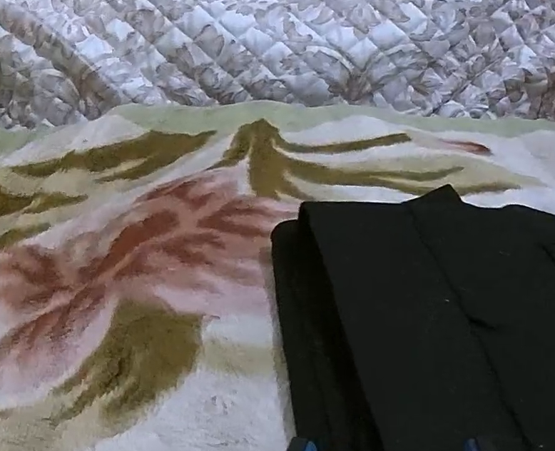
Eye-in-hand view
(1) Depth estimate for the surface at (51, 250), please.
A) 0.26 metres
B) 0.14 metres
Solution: A)
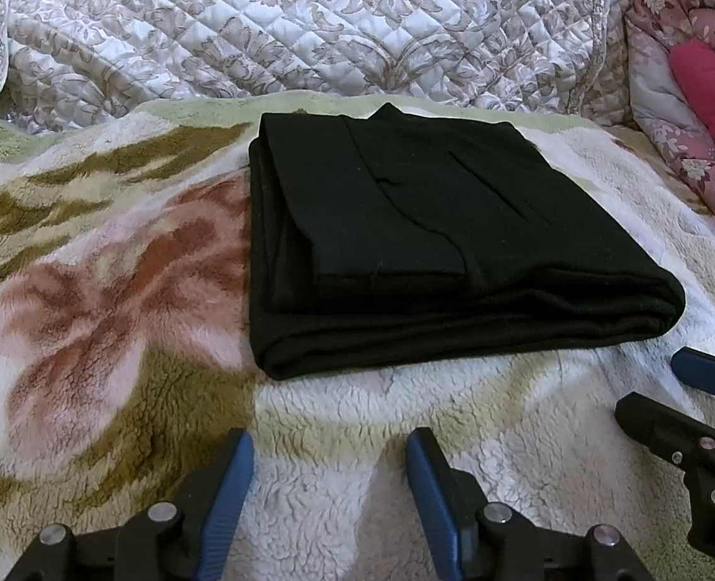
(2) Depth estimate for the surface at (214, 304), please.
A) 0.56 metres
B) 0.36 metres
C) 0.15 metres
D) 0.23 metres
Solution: C)
